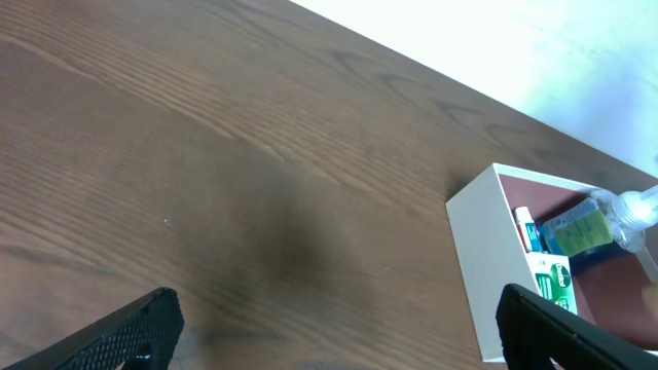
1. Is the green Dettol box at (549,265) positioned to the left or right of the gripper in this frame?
right
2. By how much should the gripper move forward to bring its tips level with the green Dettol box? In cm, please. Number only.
22.9
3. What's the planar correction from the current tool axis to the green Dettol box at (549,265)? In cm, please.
right by 24.9 / down by 17.7
